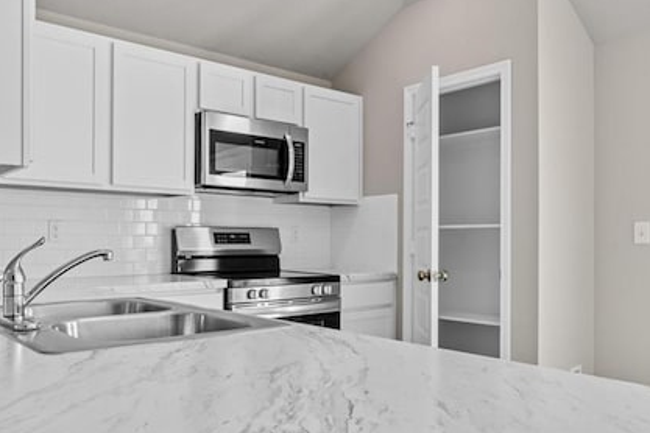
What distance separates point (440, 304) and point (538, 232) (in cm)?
114

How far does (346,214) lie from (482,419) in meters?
3.47

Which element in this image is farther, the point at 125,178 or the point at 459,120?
the point at 459,120

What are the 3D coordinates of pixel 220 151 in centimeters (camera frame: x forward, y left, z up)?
(326, 59, 36)

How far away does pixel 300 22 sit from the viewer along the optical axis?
12.0 feet

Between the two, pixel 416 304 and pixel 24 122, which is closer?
pixel 24 122

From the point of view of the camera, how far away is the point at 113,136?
9.61ft

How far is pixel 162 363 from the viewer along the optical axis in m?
0.92

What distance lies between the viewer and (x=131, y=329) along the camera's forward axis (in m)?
1.64

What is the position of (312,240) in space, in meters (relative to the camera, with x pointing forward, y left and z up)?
(4.18, 0.09, -0.18)

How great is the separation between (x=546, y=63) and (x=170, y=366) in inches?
108

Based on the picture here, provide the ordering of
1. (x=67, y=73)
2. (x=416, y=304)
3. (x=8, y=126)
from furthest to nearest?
(x=416, y=304) > (x=67, y=73) > (x=8, y=126)

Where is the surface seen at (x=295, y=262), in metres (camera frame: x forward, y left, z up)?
(4.05, 0.21, -0.32)

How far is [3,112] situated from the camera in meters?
2.30

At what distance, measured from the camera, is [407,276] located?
3674mm

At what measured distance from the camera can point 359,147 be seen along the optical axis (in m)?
4.03

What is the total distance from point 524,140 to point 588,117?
63 centimetres

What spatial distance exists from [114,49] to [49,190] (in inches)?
32.1

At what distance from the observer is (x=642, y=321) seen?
10.6 ft

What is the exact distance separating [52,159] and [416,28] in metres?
2.27

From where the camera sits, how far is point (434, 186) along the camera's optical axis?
2.96 metres

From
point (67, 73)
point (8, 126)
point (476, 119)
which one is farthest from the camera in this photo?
point (476, 119)

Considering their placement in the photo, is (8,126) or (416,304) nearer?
(8,126)
